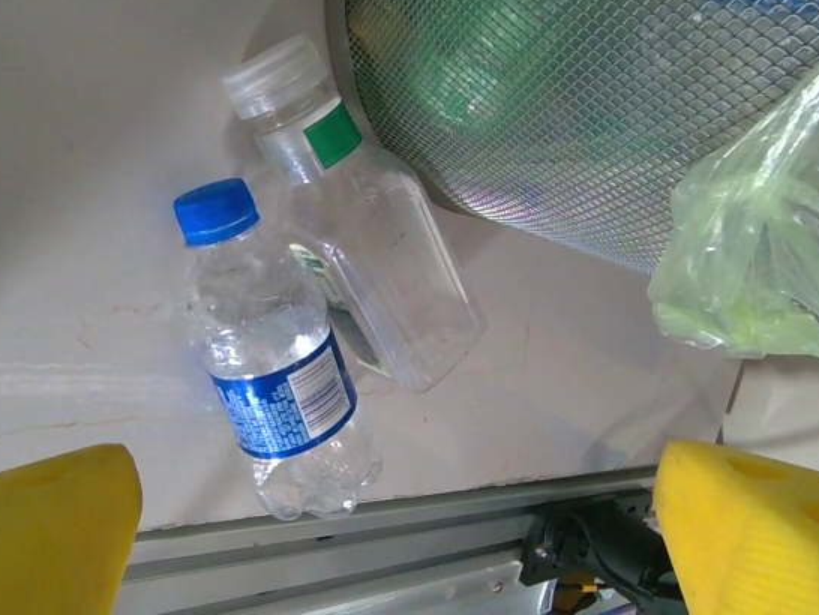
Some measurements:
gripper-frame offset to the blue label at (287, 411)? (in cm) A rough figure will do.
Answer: It's 4 centimeters left, 9 centimeters down and 12 centimeters forward in the gripper's frame.
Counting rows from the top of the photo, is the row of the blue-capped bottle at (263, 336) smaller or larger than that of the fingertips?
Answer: The row number is smaller for the blue-capped bottle at (263, 336).
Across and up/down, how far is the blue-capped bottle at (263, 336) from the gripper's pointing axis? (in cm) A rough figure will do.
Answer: Shift 5 centimeters left and 6 centimeters down.
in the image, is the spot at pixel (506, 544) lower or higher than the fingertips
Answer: The spot at pixel (506, 544) is lower in the image.
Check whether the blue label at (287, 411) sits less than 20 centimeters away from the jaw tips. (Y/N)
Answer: Y.
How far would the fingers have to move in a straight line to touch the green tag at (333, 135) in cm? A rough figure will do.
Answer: About 17 centimeters from the green tag at (333, 135).
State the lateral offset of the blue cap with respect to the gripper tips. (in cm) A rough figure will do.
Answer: Looks like 7 centimeters left.
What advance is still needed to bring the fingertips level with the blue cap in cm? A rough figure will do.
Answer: 14 centimeters ahead.
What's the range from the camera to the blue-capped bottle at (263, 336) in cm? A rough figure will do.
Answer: Close to 24 centimeters.
